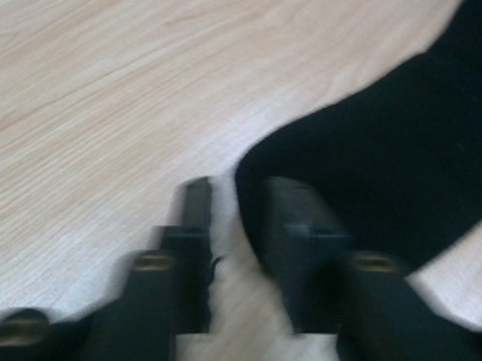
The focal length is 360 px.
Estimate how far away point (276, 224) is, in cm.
9.7
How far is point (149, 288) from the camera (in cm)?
6.6
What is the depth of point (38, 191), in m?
0.157
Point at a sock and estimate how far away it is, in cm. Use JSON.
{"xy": [412, 155], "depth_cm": 15.6}
